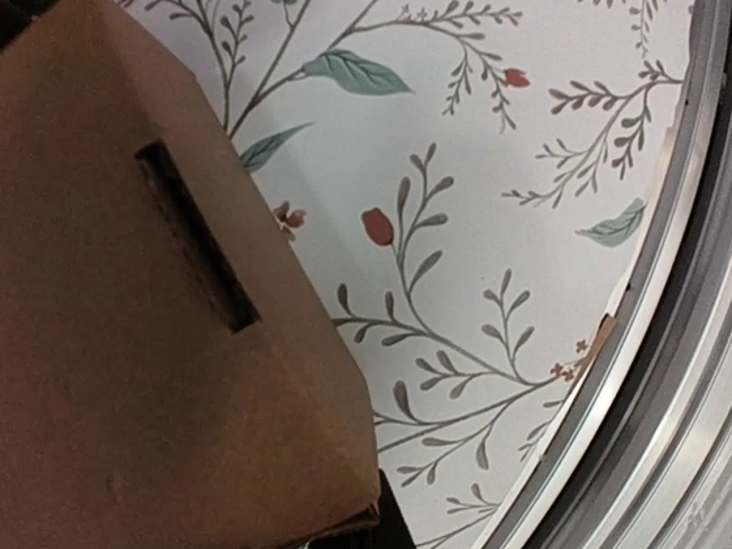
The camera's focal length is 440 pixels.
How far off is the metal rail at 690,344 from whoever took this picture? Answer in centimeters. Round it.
13 centimeters

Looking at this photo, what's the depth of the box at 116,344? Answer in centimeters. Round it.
6 centimeters

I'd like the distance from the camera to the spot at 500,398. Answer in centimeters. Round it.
13 centimeters

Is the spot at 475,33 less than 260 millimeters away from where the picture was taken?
yes

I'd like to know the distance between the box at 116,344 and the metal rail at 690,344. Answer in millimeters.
176 millimeters

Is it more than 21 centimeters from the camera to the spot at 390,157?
no

